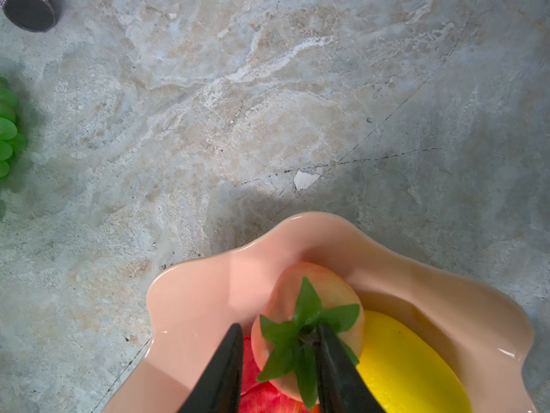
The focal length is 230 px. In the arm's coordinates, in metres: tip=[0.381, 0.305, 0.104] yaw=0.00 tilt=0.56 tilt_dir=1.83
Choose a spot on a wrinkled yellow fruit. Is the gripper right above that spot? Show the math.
Wrinkled yellow fruit: at (411, 380)
Where the gripper would land: (275, 336)
Offset right in the picture ≈ 0.061 m
Offset up in the picture ≈ -0.028 m
Picture right, in the arm's axes = (cos(yaw), sin(yaw)) = (cos(0.00), sin(0.00)) = (1.000, 0.000)
Picture up, in the arm's axes = (-sin(yaw), cos(yaw)) = (0.000, 1.000)
Move = offset right · picture right + offset up · picture up = 0.061 · (1.000, 0.000) + (-0.028) · (0.000, 1.000) = (0.061, -0.028) m
New position = tip + move = (0.381, 0.305) + (0.061, -0.028) = (0.442, 0.277) m
Distance to move = √(0.061² + (-0.028)²) = 0.067 m
Lined up (within 0.02 m)? 0.067 ≥ 0.02, so no
